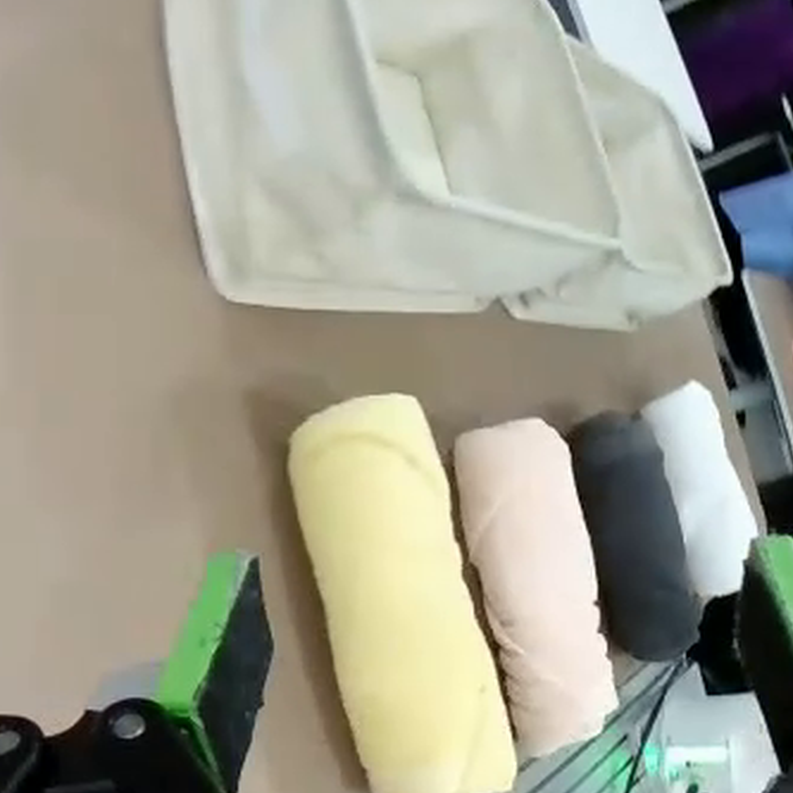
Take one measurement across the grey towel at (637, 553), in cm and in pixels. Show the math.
Physical size: about 21.2 cm
Edges: (605, 413), (662, 661)
Size in the image = sqrt((662 - 605)^2 + (661 - 413)^2) = 254 px
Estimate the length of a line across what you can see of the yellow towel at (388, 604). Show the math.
Physical size: about 7.3 cm
Edges: (327, 621), (466, 585)
Size in the image = sqrt((466 - 327)^2 + (621 - 585)^2) = 144 px
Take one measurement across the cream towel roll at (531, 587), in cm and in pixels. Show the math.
Physical size: about 7.4 cm
Edges: (485, 598), (594, 573)
Size in the image = sqrt((594 - 485)^2 + (598 - 573)^2) = 112 px
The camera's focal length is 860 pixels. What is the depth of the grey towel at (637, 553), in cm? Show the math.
Depth = focal length * physical size / size in the image = 860 * 21.2 / 254 = 71.8 cm
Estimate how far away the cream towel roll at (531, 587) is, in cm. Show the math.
Depth = focal length * physical size / size in the image = 860 * 7.4 / 112 = 56.8 cm
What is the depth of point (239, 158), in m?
0.439
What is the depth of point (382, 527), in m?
0.409
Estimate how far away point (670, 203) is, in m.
0.894
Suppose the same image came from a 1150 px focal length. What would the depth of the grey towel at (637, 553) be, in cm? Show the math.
Depth = focal length * physical size / size in the image = 1150 * 21.2 / 254 = 96.0 cm
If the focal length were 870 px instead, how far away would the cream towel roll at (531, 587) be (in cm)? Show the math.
Depth = focal length * physical size / size in the image = 870 * 7.4 / 112 = 57.5 cm
